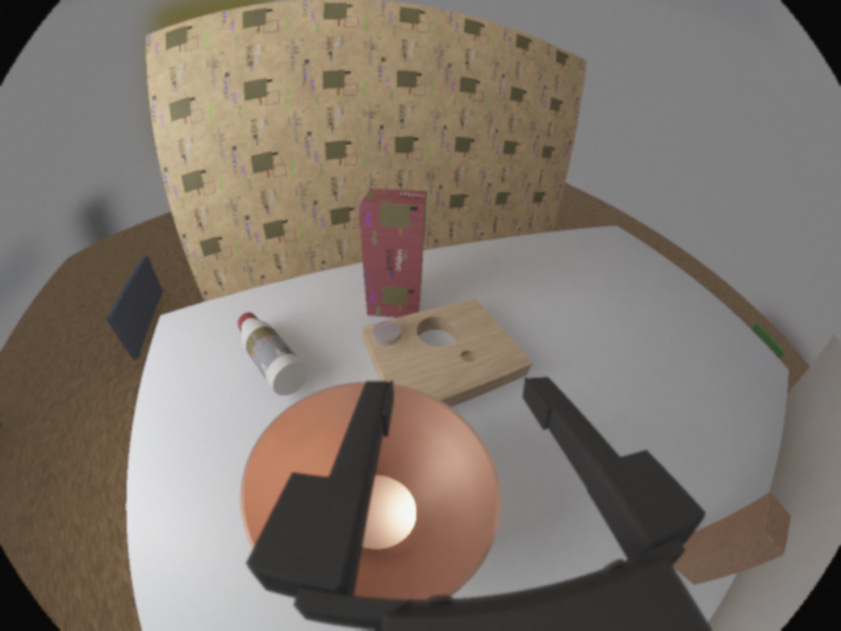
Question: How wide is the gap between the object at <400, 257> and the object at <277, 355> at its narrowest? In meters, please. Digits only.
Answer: 0.117

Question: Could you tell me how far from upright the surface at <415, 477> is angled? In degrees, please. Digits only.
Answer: 37

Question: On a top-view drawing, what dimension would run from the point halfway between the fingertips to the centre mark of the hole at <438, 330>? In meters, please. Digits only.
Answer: 0.168

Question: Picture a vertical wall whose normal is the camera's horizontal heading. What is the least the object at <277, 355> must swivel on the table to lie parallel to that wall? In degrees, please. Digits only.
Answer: 42

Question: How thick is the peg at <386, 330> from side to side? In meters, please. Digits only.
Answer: 0.032

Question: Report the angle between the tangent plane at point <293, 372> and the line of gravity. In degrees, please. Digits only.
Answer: 0

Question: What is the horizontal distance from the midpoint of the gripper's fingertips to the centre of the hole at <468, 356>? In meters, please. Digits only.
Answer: 0.134

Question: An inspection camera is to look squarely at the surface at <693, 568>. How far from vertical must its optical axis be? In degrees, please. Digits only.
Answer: 90

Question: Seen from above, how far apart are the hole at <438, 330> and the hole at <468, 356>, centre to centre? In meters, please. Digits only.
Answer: 0.050

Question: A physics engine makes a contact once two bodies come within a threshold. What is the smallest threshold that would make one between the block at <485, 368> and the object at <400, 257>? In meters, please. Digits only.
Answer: 0.009

